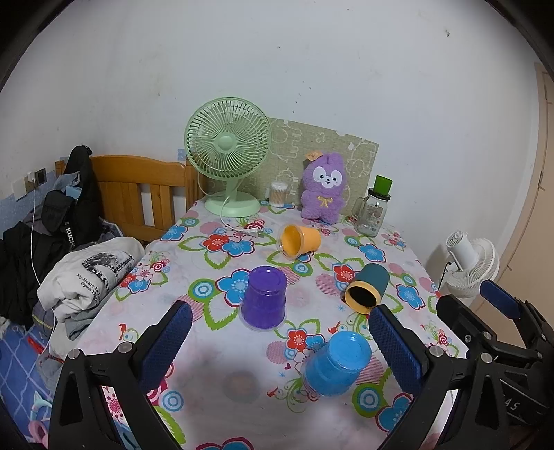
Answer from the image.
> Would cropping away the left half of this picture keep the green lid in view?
yes
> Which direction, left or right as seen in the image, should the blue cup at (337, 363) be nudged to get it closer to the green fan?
left
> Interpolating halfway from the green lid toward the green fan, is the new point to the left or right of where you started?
left
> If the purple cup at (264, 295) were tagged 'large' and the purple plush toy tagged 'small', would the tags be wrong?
yes
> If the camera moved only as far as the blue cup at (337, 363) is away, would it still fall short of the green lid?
yes
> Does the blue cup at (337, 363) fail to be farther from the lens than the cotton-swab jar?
yes
